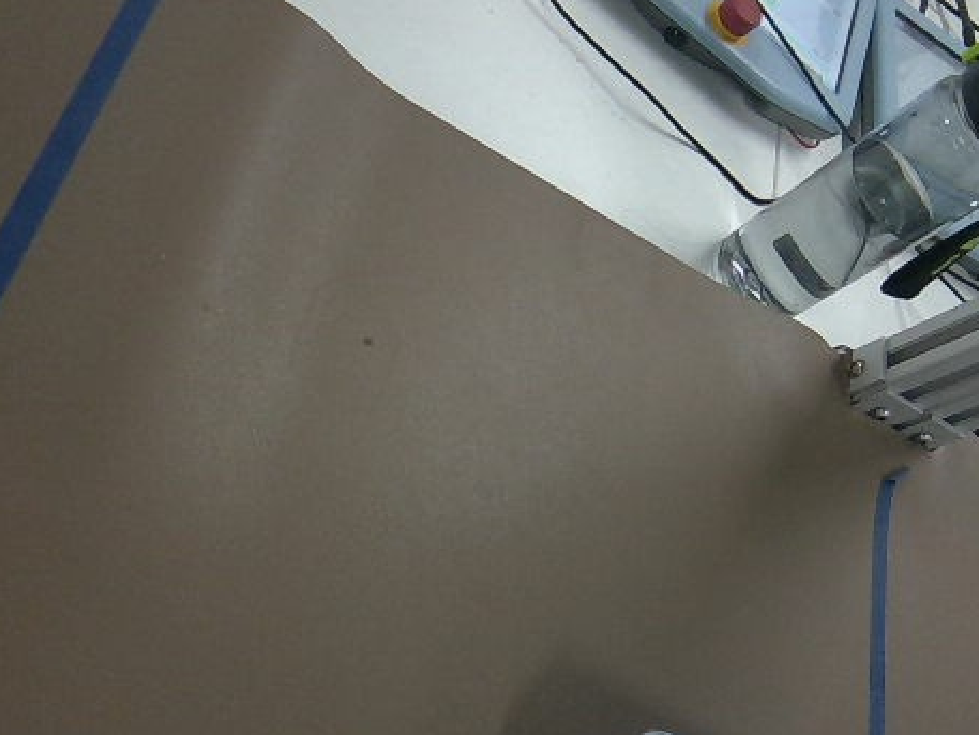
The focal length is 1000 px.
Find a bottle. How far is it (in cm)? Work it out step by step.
Position in the image: (958, 148)
Edges: (885, 128), (950, 223)
Apparent size = sqrt((950 - 885)**2 + (223 - 128)**2) = 115 px
True size ~ 6.4 cm
Distance = focal length * true size / apparent size = 1000 * 6.4 / 115 = 55.7 cm
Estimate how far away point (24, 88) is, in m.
0.331
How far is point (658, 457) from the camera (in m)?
0.431
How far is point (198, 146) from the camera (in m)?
0.359
